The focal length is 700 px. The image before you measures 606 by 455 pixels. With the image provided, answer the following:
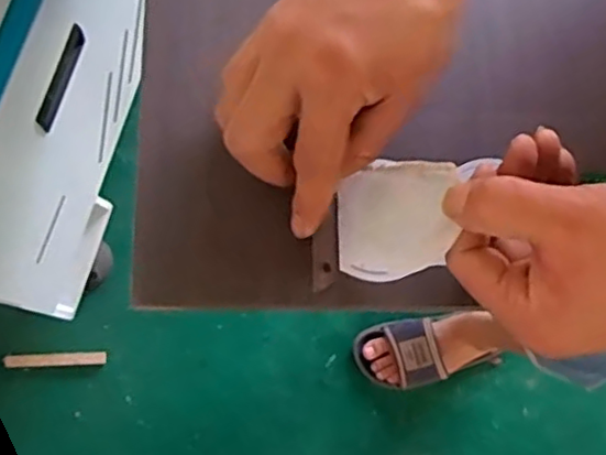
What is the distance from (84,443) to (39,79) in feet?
2.36

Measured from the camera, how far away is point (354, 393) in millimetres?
1238

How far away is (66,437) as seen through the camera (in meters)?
1.18

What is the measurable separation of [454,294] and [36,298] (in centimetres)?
67.2

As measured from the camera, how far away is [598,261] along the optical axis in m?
0.28

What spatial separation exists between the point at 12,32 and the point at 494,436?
102.5 centimetres

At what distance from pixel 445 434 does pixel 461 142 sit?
0.96 metres

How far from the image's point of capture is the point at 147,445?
3.851 ft

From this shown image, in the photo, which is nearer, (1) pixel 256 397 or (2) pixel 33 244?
(2) pixel 33 244

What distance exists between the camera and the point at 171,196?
14.32 inches

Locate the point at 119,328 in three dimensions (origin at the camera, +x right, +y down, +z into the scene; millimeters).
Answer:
(-317, 175, 1202)

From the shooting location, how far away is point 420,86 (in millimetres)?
320

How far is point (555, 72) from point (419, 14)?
118 mm

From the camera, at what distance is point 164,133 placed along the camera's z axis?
0.37 meters

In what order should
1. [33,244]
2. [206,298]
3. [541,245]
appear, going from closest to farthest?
[541,245] < [206,298] < [33,244]

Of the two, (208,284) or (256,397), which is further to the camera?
(256,397)

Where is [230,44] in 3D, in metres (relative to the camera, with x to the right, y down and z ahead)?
(-0.040, -0.100, 0.384)

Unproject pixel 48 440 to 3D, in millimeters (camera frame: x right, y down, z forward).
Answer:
(-430, 360, 1178)

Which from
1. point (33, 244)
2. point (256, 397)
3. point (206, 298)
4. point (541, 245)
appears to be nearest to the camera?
point (541, 245)

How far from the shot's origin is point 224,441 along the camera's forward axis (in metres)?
1.19

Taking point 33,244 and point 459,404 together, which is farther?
point 459,404

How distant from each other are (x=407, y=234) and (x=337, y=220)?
0.130 ft

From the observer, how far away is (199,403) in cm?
120.0
